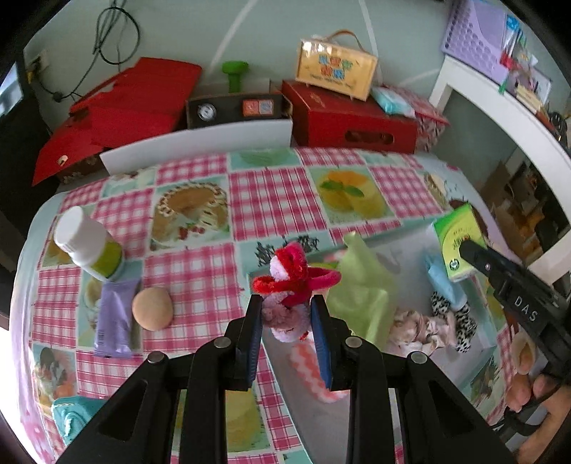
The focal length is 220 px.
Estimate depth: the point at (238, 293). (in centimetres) 23.6
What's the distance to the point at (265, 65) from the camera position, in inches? 19.0
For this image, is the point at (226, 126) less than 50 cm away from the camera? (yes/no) Yes.
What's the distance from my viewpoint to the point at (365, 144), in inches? 18.7
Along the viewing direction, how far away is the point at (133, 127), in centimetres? 29.8
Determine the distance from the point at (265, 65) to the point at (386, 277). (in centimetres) 64.7
